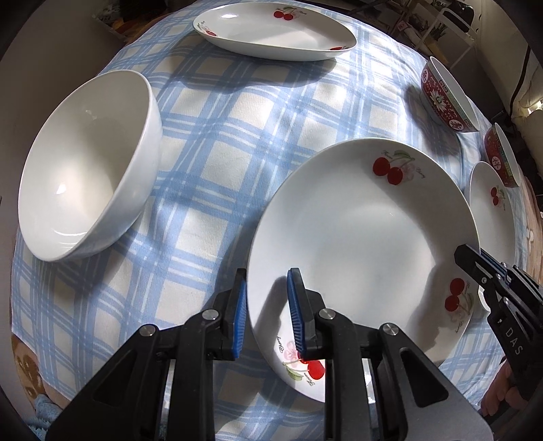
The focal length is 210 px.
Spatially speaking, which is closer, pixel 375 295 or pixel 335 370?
pixel 335 370

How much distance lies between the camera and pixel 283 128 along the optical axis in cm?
14.9

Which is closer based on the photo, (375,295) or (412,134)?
(375,295)

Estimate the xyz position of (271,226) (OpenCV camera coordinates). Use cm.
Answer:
(0.1, 0.3, 11.4)

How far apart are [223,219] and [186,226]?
0.081 ft

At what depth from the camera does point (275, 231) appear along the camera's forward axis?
0.12 meters

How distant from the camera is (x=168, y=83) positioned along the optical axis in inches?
5.95

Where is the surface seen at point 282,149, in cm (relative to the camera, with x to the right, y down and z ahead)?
(1.0, -5.3, 14.8)

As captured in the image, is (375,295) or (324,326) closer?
(324,326)

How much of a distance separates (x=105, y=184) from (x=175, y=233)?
3.21 inches

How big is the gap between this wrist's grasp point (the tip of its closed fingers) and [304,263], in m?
0.02

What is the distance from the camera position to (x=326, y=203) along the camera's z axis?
0.13m

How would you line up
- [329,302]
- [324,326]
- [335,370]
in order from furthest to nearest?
[329,302], [324,326], [335,370]

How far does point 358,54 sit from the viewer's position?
18.5 cm

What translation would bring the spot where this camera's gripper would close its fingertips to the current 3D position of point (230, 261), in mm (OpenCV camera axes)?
(-24, -9, 1)

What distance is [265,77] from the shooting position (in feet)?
0.50

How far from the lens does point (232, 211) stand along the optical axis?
0.450 feet

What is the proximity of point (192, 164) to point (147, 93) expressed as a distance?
0.06 m

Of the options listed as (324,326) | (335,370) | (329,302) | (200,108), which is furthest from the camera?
(200,108)

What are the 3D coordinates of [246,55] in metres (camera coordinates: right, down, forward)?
(-0.022, -0.163, 0.159)

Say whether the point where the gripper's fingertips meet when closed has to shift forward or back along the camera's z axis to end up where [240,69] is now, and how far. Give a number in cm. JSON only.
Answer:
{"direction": "forward", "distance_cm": 2.4}

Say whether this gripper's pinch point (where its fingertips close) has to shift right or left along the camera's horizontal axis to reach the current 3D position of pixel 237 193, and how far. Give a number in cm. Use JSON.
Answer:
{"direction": "left", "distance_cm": 2.0}

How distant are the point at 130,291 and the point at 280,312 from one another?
0.10m

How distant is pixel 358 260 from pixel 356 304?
1.23 inches

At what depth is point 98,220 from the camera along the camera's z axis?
0.230 feet

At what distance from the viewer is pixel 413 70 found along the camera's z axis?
0.635 ft

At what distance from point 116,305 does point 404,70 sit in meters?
0.41
